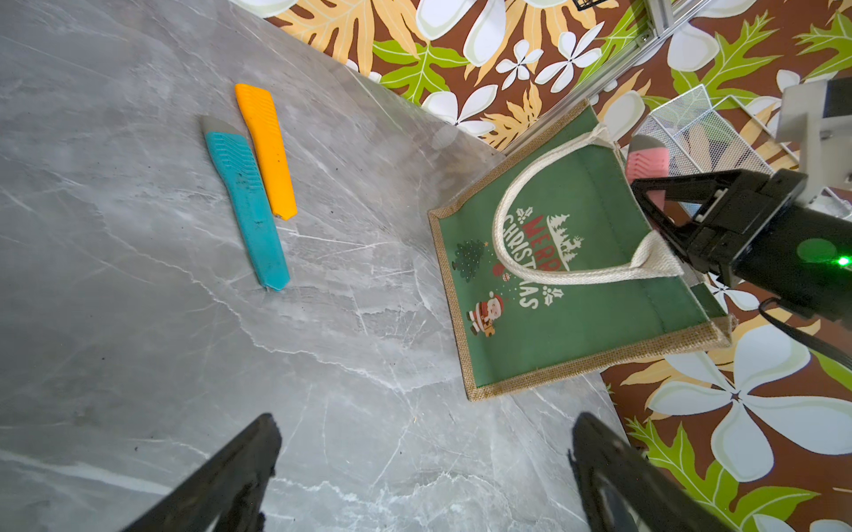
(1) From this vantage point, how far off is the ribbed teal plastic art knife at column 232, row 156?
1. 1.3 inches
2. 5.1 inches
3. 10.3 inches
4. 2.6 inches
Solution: 3.
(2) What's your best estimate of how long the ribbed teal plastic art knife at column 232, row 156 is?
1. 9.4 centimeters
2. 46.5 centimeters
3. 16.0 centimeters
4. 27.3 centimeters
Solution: 3.
